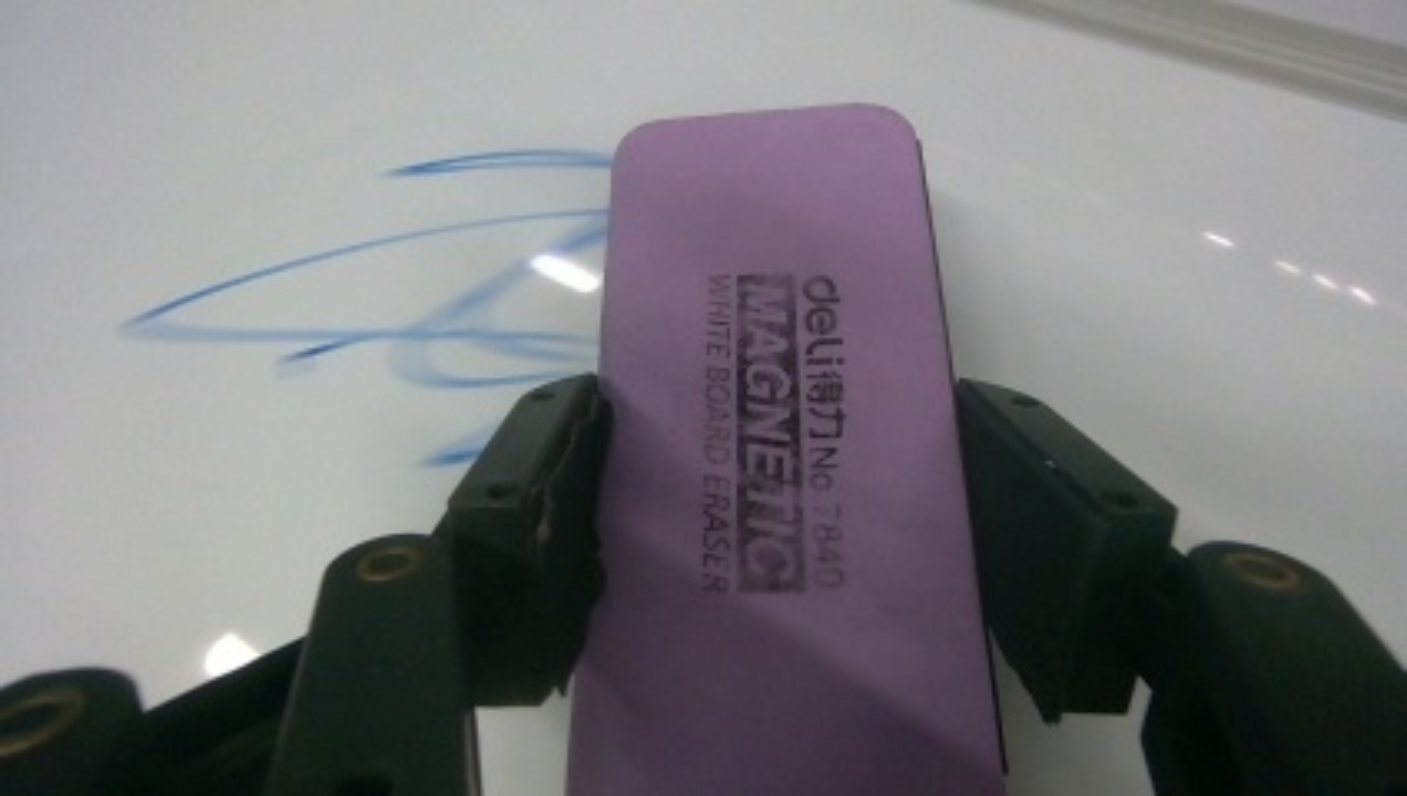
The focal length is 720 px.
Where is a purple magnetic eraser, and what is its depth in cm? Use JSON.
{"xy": [784, 674], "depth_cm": 7.7}
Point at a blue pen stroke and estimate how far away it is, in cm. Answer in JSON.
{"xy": [462, 323], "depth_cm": 14.4}
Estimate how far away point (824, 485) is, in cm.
8.3
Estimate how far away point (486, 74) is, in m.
0.170
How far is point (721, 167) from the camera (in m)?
0.099
